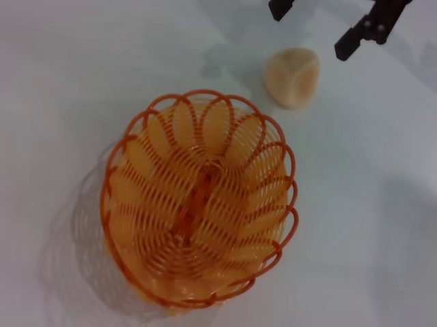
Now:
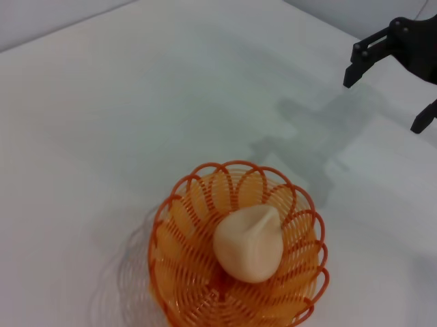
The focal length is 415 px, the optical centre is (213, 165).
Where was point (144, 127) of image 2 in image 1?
[92, 47]
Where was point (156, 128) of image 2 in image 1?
[107, 47]
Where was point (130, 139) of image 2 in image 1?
[76, 63]
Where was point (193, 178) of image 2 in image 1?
[150, 113]
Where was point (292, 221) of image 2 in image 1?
[261, 154]
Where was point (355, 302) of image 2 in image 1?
[323, 231]
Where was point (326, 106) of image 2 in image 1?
[300, 13]
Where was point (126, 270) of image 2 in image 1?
[81, 218]
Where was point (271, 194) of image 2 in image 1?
[238, 125]
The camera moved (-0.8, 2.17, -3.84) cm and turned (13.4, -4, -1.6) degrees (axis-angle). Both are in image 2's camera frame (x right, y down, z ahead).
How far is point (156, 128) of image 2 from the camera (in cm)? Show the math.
In image 1: (107, 47)
Lens distortion: small
Without the rotation = (107, 47) rotated by (-13.4, 4, 1.6) degrees = (143, 146)
Parallax in y = 146 − 128 = 18 px
Pixels from centre = 146 − 165 = -19 px
Depth = (focal length × move down − pixels from centre × move ahead) / parallax = (415 × 2.17 − (-19) × (-3.84)) / 18 = (900.55 − 72.96) / 18 = 827.59 / 18 = 46.0 cm
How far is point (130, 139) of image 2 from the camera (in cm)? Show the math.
In image 1: (76, 63)
Lens distortion: small
Without the rotation = (76, 63) rotated by (-13.4, 4, 1.6) degrees = (112, 160)
Parallax in y = 160 − 139 = 21 px
Pixels from centre = 160 − 165 = -5 px
Depth = (focal length × move down − pixels from centre × move ahead) / parallax = (415 × 2.17 − (-5) × (-3.84)) / 21 = (900.55 − 19.2) / 21 = 881.35 / 21 = 42.0 cm
